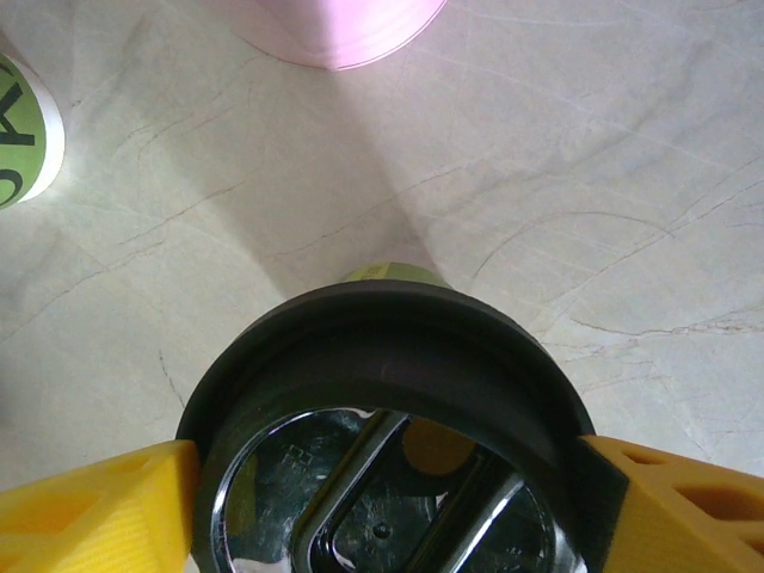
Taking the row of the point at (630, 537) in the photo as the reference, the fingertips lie above it.
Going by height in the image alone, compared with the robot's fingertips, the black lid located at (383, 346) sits higher.
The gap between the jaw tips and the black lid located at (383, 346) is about 3.0 centimetres.
